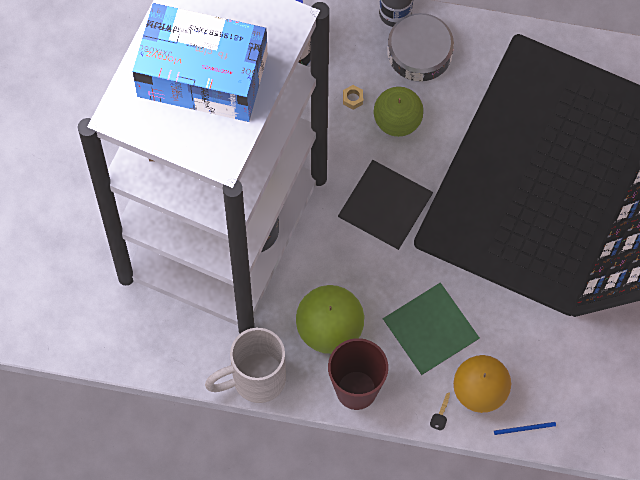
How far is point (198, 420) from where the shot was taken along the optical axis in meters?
3.449

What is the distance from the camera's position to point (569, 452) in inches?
101.98

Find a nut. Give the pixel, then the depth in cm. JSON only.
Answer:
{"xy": [353, 91], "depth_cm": 274.5}

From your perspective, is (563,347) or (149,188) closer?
(149,188)

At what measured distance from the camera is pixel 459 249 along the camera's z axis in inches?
104.97

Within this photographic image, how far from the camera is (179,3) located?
2.256 m

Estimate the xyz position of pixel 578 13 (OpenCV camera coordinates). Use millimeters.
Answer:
(450, -394, 3699)

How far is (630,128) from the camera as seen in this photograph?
2722 millimetres

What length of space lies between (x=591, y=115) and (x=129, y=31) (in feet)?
2.003

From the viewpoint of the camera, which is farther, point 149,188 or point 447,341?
point 447,341

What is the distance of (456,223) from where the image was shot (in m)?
2.678

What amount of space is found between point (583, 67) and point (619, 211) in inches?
8.12

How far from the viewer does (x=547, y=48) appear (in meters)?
2.761

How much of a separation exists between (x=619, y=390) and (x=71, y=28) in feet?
2.789

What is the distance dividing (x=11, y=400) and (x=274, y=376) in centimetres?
104.0

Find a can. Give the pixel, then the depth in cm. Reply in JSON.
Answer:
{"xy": [420, 47], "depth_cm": 273.5}

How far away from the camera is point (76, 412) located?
11.329ft

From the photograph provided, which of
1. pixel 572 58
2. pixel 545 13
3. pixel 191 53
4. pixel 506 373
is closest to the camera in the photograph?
pixel 191 53

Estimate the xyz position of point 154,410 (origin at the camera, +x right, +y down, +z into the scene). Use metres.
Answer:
(-0.269, 0.277, 3.454)
